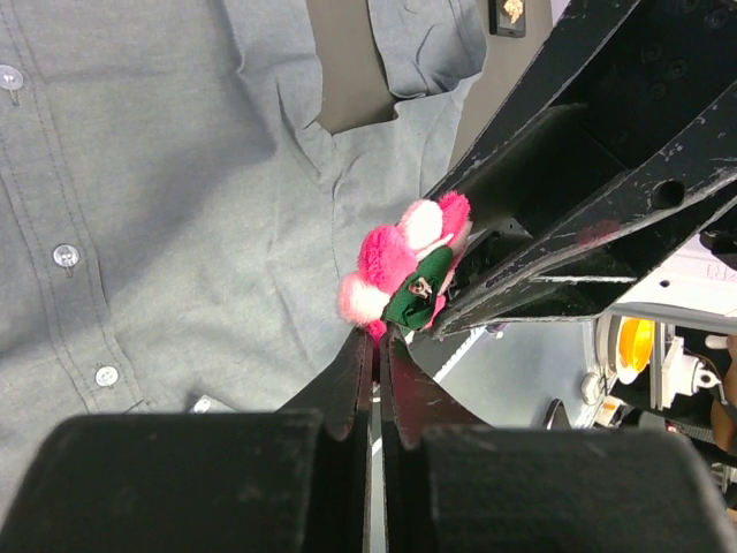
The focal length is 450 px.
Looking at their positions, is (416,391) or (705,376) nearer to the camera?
(416,391)

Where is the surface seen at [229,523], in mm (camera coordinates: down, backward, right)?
(16, -30, -10)

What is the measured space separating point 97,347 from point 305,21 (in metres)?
0.264

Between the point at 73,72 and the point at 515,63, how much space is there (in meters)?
0.498

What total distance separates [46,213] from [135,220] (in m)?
0.043

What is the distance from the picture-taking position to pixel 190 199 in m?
0.274

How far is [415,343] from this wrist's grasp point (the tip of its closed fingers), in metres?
0.334

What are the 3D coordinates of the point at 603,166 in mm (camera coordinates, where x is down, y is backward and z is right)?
(-41, -166, 85)

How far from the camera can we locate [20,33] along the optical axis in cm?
21.7

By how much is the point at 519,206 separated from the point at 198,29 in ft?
0.744

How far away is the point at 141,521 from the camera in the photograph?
0.098ft

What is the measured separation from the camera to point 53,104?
22.9 centimetres

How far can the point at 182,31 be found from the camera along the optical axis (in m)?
0.270

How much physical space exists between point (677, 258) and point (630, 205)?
0.345m

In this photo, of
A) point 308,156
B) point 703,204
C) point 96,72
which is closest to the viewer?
point 703,204

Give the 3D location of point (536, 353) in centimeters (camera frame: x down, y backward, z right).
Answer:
(11.9, -70.5, 25.4)

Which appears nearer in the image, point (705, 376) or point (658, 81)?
point (658, 81)

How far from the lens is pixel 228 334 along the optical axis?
317 mm

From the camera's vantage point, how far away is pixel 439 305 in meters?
0.151

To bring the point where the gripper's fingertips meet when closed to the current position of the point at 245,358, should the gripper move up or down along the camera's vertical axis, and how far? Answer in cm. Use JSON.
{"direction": "down", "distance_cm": 4.0}

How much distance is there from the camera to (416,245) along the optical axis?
5.23 inches

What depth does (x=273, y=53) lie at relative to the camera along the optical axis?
31.2cm

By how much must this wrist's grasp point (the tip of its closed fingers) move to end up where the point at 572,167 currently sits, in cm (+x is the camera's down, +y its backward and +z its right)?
(-6.2, -2.7, 7.7)

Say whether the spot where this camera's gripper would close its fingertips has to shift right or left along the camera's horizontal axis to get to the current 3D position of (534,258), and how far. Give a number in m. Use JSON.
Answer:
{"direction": "right", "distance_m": 0.049}

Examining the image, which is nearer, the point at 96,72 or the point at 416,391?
the point at 416,391

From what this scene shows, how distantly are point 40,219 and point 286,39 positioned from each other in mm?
199

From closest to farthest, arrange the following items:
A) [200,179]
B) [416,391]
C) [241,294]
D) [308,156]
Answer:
[416,391]
[200,179]
[241,294]
[308,156]
